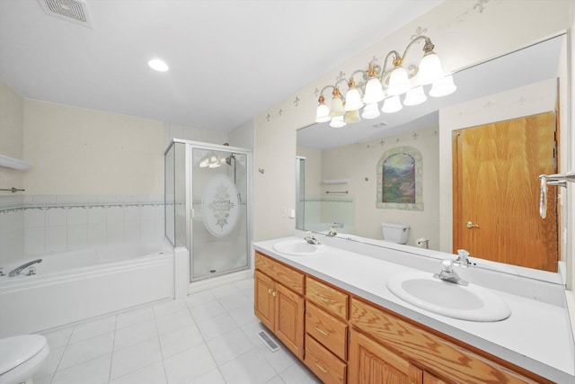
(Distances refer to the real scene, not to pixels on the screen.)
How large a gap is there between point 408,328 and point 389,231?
0.73 metres

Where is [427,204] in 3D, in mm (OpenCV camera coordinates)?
(857, 77, 1303)

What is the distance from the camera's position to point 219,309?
7.35 feet

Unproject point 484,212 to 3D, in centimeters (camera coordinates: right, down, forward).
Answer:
(103, 11, 111)

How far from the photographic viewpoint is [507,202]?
103cm

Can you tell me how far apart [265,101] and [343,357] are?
8.16 ft

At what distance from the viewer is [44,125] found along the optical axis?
99.0 inches

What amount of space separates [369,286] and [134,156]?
3.41 meters

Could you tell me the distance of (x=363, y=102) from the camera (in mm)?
1534

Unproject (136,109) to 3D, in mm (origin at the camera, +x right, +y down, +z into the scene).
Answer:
(-1968, -1074, 2760)

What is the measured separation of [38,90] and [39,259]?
70.5 inches

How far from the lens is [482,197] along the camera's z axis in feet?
3.67

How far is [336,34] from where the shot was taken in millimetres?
1497

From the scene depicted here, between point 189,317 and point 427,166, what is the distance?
2.45 metres

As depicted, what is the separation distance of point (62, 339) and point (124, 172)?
1.97 m

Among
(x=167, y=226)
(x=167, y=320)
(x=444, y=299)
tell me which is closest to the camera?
(x=444, y=299)

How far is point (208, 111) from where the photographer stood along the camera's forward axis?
2.84 meters

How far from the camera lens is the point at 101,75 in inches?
78.4

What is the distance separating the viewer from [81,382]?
4.54 ft

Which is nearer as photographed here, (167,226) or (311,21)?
(311,21)

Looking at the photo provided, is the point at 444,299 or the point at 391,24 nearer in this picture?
the point at 444,299

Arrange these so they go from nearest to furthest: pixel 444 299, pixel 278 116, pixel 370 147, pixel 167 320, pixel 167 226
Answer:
pixel 444 299
pixel 370 147
pixel 167 320
pixel 278 116
pixel 167 226

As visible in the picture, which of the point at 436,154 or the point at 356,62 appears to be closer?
the point at 436,154
